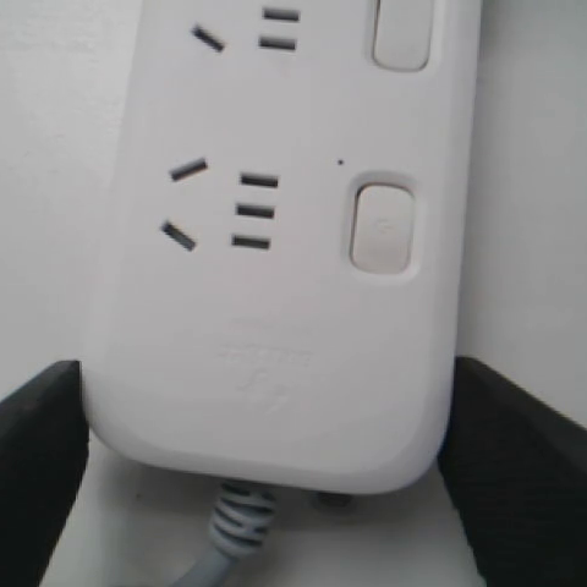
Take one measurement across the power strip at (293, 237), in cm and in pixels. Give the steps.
True size ≈ 6.4 cm
Endpoints: (114, 224), (461, 250)
Size in the image = √((461 - 114)² + (250 - 224)²) = 348 px
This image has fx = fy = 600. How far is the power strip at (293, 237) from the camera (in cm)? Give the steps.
Depth = focal length × true size / size in the image = 600 × 6.4 / 348 = 11.0 cm
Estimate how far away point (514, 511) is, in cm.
7.1
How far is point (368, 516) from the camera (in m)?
0.135
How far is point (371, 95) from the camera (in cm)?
11.4
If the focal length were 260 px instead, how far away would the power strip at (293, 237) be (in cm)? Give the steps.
Depth = focal length × true size / size in the image = 260 × 6.4 / 348 = 4.8 cm
